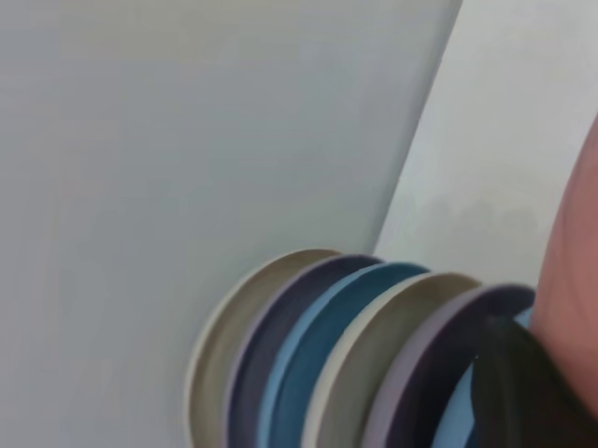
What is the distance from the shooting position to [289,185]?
1.473 feet

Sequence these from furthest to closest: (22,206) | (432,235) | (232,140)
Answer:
1. (432,235)
2. (232,140)
3. (22,206)

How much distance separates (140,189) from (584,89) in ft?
1.148

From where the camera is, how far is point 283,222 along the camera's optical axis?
17.79 inches

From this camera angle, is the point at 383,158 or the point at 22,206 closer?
the point at 22,206

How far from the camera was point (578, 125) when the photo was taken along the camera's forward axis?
0.453 meters

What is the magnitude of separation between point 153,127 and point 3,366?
0.161 metres

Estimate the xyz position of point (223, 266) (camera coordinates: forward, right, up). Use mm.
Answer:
(416, -59, -26)

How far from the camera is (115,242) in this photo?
1.152ft

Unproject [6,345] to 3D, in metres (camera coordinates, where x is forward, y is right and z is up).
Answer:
(0.319, -0.165, -0.064)

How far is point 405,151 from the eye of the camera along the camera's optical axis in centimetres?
54.4

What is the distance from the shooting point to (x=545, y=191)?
1.495ft

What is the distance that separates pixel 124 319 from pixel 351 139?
239mm

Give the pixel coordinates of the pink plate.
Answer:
(577, 272)

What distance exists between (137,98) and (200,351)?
157mm

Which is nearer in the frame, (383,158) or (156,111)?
(156,111)

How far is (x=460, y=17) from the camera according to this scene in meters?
0.552

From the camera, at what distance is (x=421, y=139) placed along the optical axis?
1.786 feet
